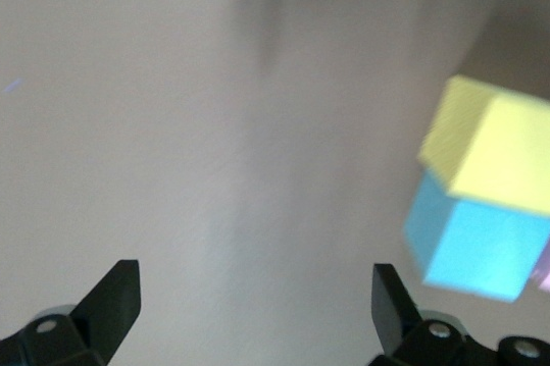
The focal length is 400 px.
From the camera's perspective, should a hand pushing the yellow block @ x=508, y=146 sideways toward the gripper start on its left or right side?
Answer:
right
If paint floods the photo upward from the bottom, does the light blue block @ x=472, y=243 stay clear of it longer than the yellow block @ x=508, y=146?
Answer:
no
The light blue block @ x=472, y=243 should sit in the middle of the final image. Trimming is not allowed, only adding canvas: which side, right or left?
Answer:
right
